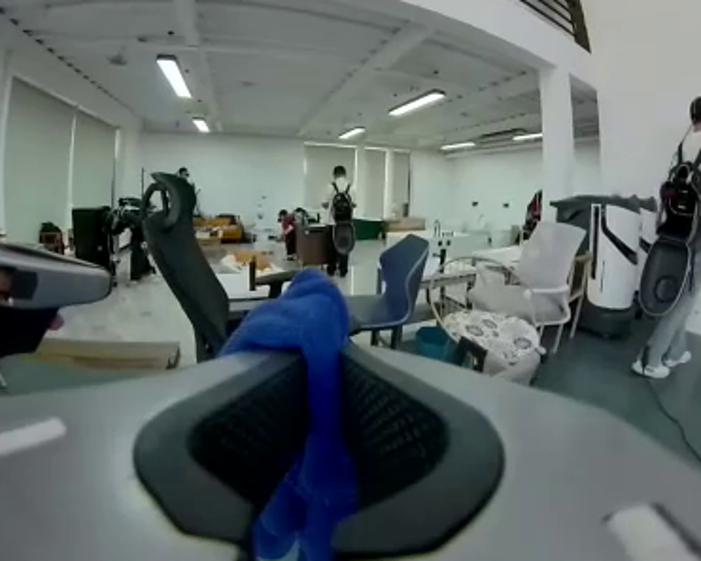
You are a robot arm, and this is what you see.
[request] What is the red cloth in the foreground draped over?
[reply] The cloth in the foreground is blue, not red, and it hangs over the dark mesh-like opening of a grey surface.
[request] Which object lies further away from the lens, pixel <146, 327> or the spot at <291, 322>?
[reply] pixel <146, 327>
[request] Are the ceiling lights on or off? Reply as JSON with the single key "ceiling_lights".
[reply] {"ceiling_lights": "on"}
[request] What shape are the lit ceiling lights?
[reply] The lit ceiling lights are long, narrow rectangles.
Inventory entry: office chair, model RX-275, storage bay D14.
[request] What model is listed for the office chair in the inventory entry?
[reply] The office chair is listed as model RX-275.
